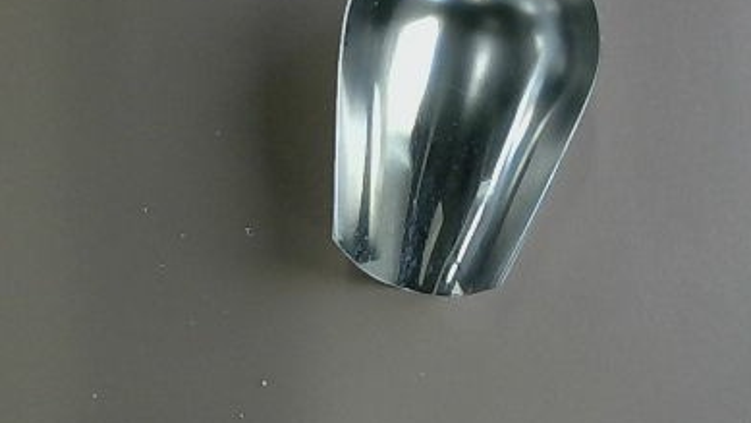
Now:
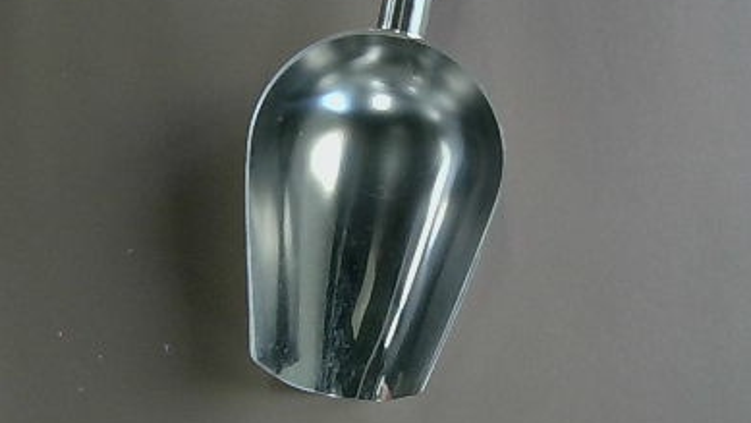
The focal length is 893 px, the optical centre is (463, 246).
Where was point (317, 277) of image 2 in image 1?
[402, 166]
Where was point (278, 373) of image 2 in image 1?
[357, 261]
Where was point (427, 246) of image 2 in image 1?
[514, 143]
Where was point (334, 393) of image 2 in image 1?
[411, 287]
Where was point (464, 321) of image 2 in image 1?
[545, 227]
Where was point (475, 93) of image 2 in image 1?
out of view
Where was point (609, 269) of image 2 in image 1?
[697, 184]
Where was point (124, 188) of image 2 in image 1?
[216, 71]
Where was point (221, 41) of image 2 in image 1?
out of view
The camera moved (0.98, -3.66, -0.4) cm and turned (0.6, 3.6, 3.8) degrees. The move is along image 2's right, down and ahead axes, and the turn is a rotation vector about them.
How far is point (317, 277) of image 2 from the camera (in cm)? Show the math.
In image 1: (402, 166)
Lens distortion: small
Corrected for the turn = (402, 166) rotated by (-0.6, -3.6, -3.8) degrees = (341, 181)
Parallax in y = 181 − 277 = -96 px
Pixels from centre = 181 − 246 = -65 px
Depth = (focal length × move down − pixels from centre × move ahead) ÷ parallax = (893 × (-3.66) − (-65) × (-0.4)) ÷ (-96) = (-3268.38 − 26) ÷ (-96) = -3294.38 ÷ (-96) = 34.3 cm
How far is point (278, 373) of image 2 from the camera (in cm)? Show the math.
In image 1: (357, 261)
Lens distortion: small
Corrected for the turn = (357, 261) rotated by (-0.6, -3.6, -3.8) degrees = (301, 279)
Parallax in y = 279 − 373 = -94 px
Pixels from centre = 279 − 246 = 33 px
Depth = (focal length × move down − pixels from centre × move ahead) ÷ parallax = (893 × (-3.66) − 33 × (-0.4)) ÷ (-94) = (-3268.38 − (-13.2)) ÷ (-94) = -3255.18 ÷ (-94) = 34.6 cm
